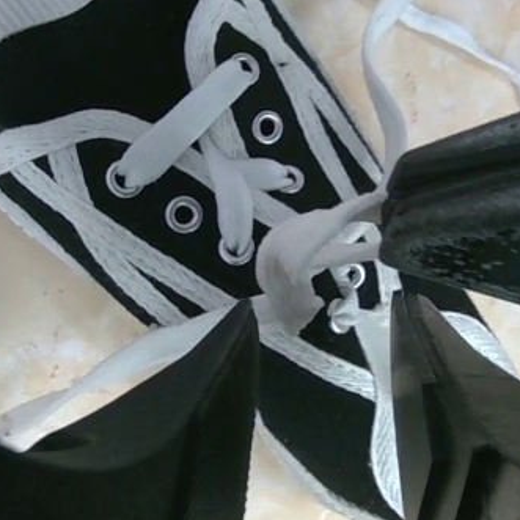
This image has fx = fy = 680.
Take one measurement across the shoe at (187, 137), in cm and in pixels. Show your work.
Real span ≈ 8.3 cm
Opposite edges: (65, 260), (294, 31)
Span in the image = sqrt((294 - 65)^2 + (260 - 31)^2) = 324 px
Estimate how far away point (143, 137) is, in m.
0.15
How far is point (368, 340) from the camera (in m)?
0.17
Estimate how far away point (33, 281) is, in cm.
19.5
